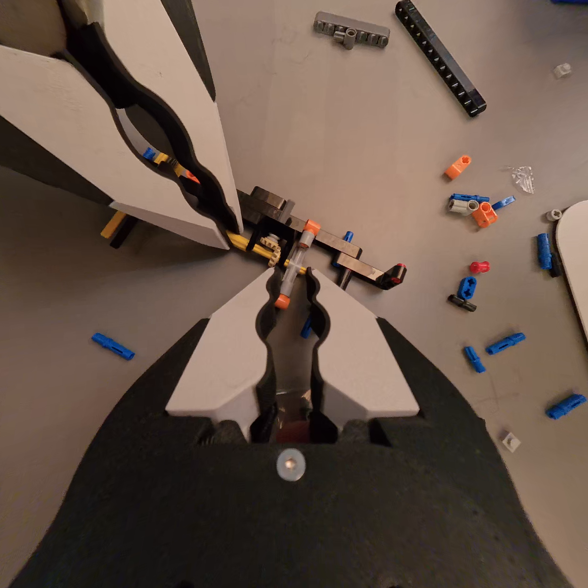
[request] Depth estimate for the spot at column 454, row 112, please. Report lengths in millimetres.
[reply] 178 mm or so.
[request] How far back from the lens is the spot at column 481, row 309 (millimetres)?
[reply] Somewhere near 159 mm.
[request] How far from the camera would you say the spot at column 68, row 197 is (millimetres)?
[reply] Estimated at 155 mm.
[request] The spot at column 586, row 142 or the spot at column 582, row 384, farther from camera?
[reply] My answer is the spot at column 586, row 142.
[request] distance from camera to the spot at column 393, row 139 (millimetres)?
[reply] Close to 173 mm.
